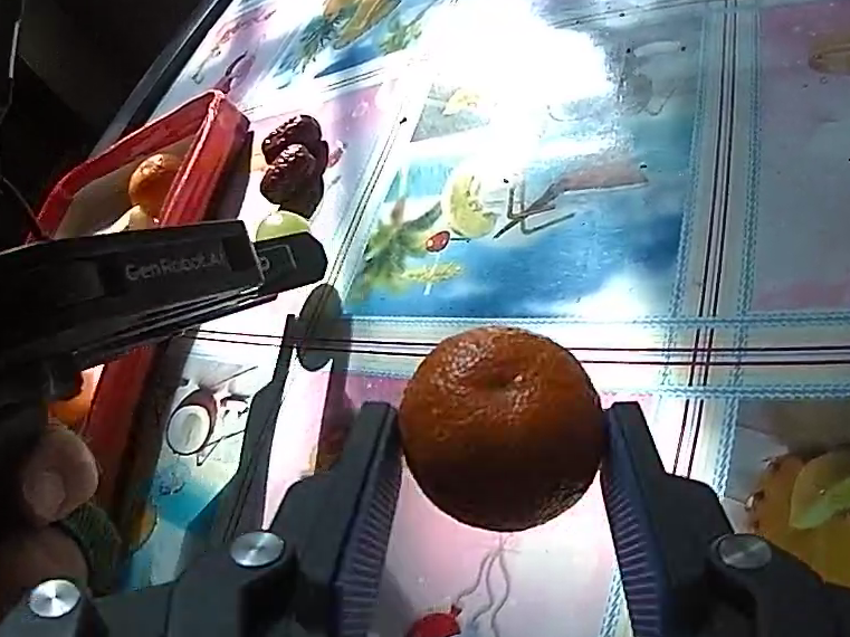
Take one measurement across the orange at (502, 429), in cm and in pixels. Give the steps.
True size ~ 3.6 cm
Edge pixels: (455, 335), (548, 520)
Apparent size = sqrt((548 - 455)**2 + (520 - 335)**2) = 207 px
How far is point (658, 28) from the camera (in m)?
0.26
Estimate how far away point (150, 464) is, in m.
0.25
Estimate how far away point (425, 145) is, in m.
0.28
